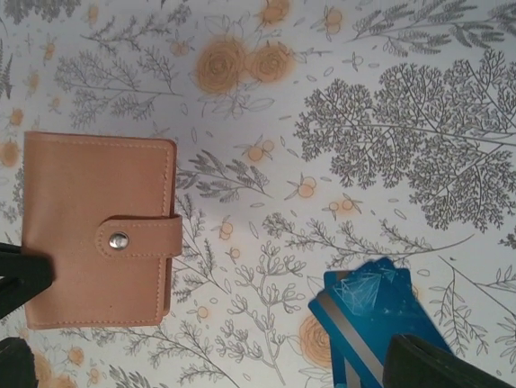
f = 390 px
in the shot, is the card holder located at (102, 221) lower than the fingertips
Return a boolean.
False
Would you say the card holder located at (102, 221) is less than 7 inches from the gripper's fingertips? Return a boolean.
True
